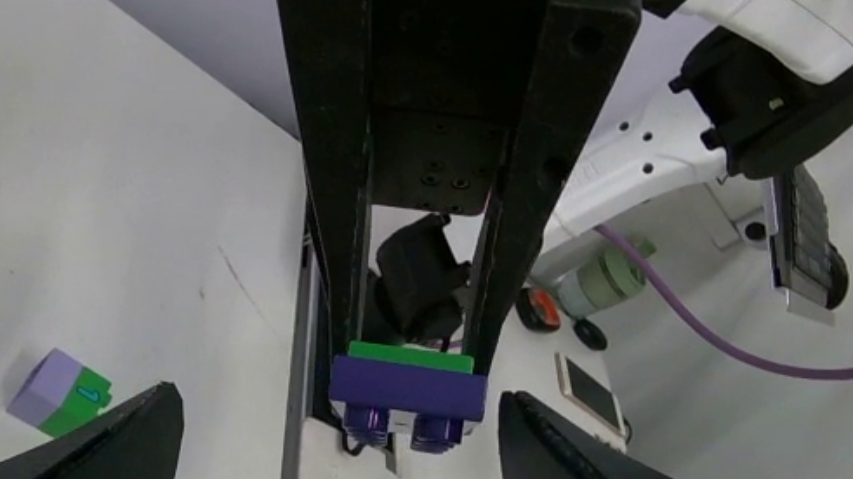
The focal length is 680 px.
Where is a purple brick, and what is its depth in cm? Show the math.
Position in the image: (407, 398)
Opposite edges: (332, 377), (483, 399)
Size in pixels = sqrt((483 - 332)**2 + (399 - 377)**2) = 153 px
Physical size ~ 3.1 cm
Depth = focal length * physical size / size in pixels = 680 * 3.1 / 153 = 13.8 cm
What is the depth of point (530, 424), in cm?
12.3
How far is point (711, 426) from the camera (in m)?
1.36
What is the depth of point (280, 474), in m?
0.50
